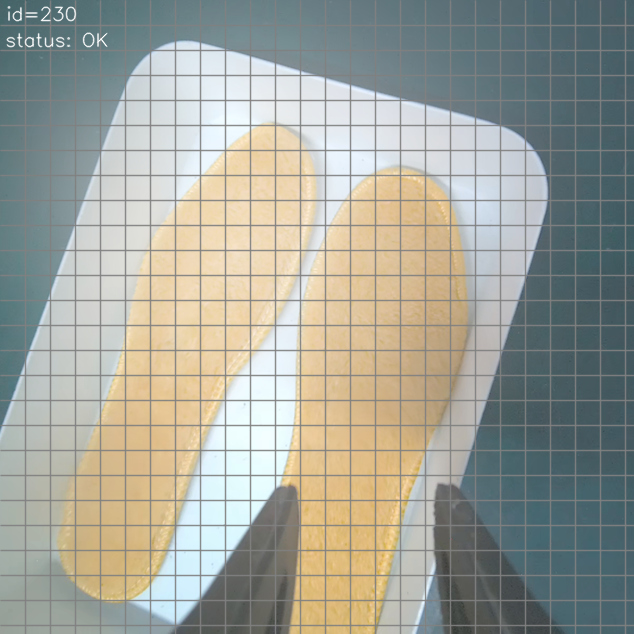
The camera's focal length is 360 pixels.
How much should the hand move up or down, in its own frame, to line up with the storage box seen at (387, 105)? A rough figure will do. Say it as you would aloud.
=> Up by nine centimetres
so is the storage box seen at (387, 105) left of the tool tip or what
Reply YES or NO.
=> NO
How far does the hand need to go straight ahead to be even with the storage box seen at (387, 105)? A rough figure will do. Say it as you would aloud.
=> Eleven centimetres
